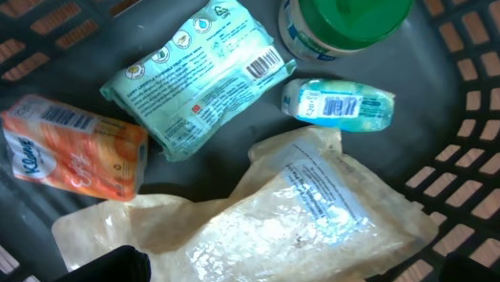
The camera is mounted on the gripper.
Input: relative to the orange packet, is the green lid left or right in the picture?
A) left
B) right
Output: B) right
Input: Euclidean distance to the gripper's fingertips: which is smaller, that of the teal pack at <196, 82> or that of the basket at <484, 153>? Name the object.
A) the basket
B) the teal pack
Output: B) the teal pack
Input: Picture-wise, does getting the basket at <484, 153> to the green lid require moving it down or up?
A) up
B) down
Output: A) up
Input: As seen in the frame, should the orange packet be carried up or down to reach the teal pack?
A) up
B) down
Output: A) up
